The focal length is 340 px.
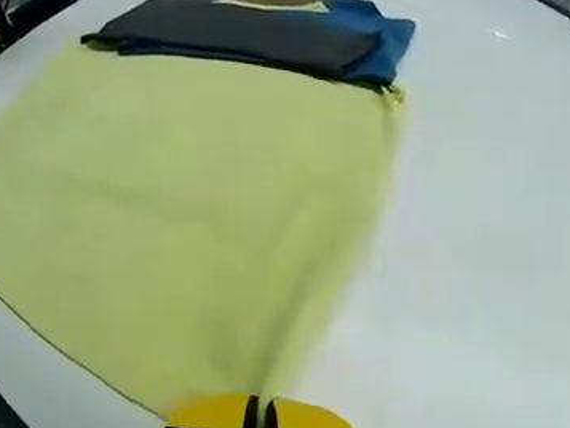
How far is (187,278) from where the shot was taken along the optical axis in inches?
5.90

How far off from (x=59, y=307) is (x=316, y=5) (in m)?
0.37

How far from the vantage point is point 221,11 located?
325mm

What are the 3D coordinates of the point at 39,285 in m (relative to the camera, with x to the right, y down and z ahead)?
(-0.135, 0.037, 0.146)

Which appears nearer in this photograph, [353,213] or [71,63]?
[353,213]

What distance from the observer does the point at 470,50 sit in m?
0.30

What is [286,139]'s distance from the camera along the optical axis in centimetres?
20.2

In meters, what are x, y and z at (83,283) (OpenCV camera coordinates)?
(-0.102, 0.034, 0.147)

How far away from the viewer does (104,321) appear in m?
0.14

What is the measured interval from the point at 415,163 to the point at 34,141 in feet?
0.94

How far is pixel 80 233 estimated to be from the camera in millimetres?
165

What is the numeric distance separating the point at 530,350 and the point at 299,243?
13.4cm

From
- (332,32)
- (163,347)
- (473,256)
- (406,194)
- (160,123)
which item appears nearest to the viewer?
(163,347)

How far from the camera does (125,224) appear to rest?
0.17 meters

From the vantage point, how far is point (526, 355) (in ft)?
0.41

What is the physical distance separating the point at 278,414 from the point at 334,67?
0.24 meters

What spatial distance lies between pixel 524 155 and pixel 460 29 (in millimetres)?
235

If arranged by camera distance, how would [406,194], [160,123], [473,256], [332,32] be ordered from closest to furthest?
[473,256], [406,194], [160,123], [332,32]

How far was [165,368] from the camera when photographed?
0.412 ft

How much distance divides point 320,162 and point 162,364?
13.5cm

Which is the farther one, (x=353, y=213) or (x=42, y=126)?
(x=42, y=126)

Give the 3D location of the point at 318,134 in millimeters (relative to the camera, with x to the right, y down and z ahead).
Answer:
(21, -49, 205)

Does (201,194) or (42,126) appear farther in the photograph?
(42,126)
